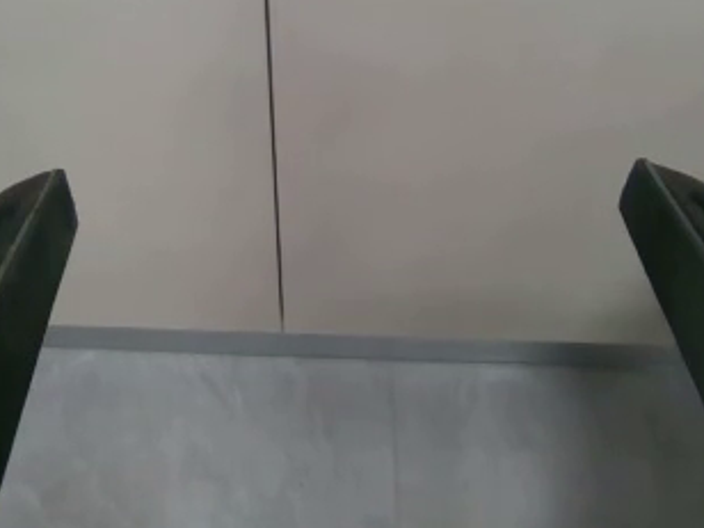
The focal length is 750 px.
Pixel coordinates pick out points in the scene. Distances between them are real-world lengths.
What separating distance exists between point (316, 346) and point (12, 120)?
0.41 metres

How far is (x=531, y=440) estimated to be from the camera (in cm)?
79.7

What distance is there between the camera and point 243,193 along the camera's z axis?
0.61 m

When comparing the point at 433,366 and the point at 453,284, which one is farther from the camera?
the point at 433,366

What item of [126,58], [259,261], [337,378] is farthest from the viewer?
[337,378]

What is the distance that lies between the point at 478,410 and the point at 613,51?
0.42 meters

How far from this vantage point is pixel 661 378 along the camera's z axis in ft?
2.79

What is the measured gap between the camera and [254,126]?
1.845ft

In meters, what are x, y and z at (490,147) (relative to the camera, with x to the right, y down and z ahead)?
(0.108, -0.093, 0.586)

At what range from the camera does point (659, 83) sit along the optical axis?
1.800 ft

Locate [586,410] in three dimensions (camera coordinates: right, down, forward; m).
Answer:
(0.250, 0.156, 0.820)

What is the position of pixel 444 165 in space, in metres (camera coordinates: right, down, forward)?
(0.074, -0.080, 0.598)

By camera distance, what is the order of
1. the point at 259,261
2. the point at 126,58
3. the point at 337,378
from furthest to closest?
the point at 337,378, the point at 259,261, the point at 126,58

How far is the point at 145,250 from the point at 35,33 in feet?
0.73

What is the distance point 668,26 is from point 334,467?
506 mm

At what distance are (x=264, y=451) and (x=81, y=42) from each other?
45.1cm

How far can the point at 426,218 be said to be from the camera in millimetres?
639

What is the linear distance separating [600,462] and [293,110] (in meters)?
0.49

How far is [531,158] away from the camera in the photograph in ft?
1.95

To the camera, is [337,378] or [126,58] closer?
[126,58]

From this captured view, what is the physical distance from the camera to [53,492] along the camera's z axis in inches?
28.84

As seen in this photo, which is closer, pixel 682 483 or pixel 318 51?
pixel 318 51

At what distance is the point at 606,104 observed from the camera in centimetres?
56.0
